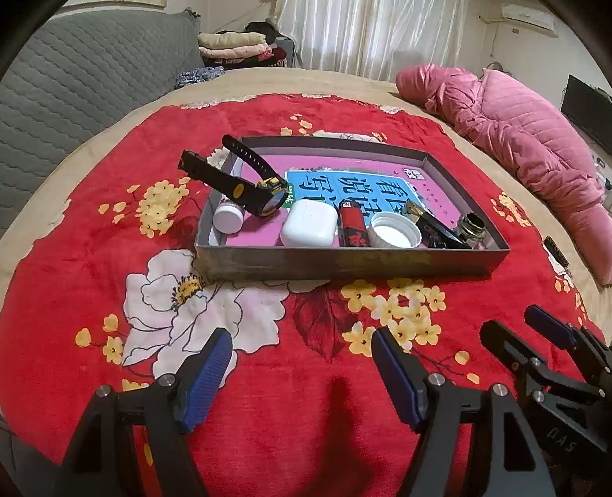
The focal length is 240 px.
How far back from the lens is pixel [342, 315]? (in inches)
It's 6.9 in away.
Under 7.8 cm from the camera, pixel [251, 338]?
no
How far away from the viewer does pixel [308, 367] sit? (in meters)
The depth is 0.143 m.
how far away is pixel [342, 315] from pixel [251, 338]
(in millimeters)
About 70 mm, straight-line.
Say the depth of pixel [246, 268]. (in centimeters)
It's 17.5 cm away.
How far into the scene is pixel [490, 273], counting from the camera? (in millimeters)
210 mm from the camera.
